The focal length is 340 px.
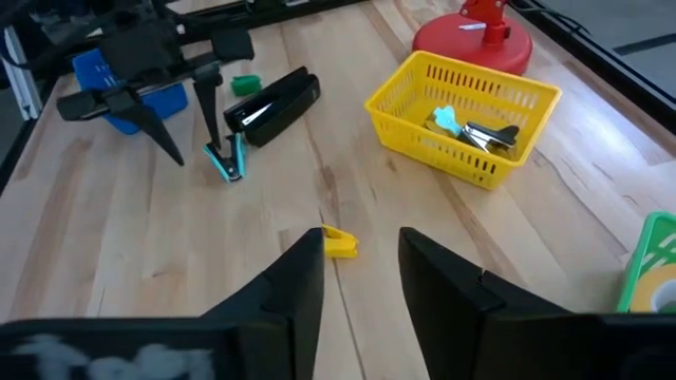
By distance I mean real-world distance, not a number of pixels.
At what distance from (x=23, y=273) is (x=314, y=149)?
311 mm

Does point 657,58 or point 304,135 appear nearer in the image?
point 304,135

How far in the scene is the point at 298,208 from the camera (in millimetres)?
341

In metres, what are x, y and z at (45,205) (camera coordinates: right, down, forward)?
(-0.327, 0.019, 0.384)

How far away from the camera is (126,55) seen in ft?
0.961

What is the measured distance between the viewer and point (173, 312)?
29.0cm

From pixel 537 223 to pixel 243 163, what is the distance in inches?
11.62

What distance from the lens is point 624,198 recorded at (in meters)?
0.304

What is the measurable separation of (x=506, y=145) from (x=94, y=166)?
0.462 meters

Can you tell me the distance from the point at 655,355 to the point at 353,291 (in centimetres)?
25.5

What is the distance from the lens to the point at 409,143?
339mm

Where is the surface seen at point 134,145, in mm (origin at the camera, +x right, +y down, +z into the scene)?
(-253, -55, 429)

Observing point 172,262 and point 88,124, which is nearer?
point 172,262

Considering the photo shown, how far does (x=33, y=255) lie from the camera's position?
343 mm

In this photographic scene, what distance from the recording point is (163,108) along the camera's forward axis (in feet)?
1.444

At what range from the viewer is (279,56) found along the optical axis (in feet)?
1.683

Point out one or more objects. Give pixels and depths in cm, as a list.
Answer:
- black stapler (268, 106): 40.0 cm
- green roll (245, 81): 45.5 cm

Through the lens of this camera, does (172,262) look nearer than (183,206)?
Yes
